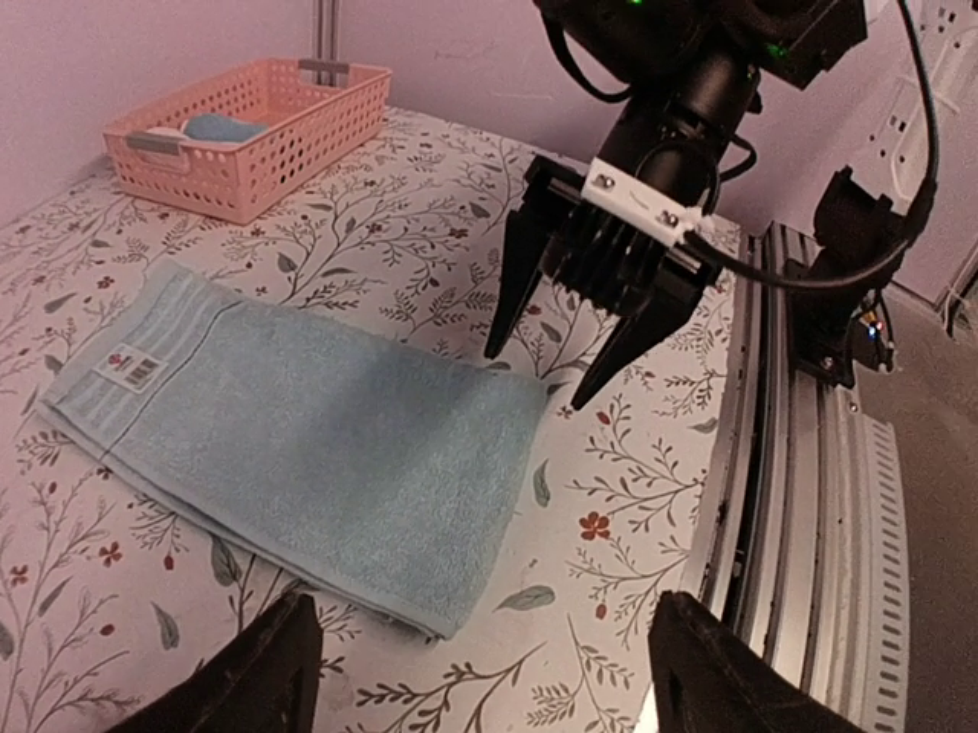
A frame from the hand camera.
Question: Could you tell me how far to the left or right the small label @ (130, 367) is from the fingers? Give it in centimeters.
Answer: Close to 22 cm left.

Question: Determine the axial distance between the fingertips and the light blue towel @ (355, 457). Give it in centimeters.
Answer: The light blue towel @ (355, 457): 15 cm.

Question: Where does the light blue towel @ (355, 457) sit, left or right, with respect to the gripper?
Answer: For the light blue towel @ (355, 457), it's left.

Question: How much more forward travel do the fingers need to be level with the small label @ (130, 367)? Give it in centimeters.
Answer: That'd be 19 cm.

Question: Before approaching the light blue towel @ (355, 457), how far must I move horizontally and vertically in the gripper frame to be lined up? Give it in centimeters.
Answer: It's 7 cm left and 7 cm down in the gripper's frame.

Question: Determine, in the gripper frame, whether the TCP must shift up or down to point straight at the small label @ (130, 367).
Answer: In the tool frame, pointing straight at the small label @ (130, 367) requires the gripper to move down.

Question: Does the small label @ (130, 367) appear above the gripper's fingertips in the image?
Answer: Yes.

